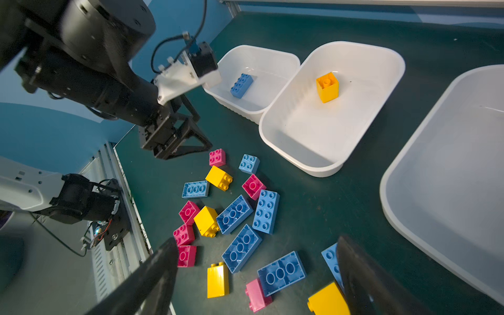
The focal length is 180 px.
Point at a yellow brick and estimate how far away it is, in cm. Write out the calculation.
Location: (219, 178)
Endpoints: (209, 172), (229, 184)
Span in pixels = sqrt((229 - 209)**2 + (184 - 172)**2) = 23 px
Physical span ~ 5.0 cm
Distance from the camera = focal length * physical span / span in pixels = 180 * 5.0 / 23 = 39.1 cm
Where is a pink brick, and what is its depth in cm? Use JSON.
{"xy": [184, 233], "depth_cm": 34.4}
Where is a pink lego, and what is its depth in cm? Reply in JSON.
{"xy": [260, 302], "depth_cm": 23.8}
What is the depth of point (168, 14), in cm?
61.2
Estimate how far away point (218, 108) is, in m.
0.512
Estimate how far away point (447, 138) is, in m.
0.260
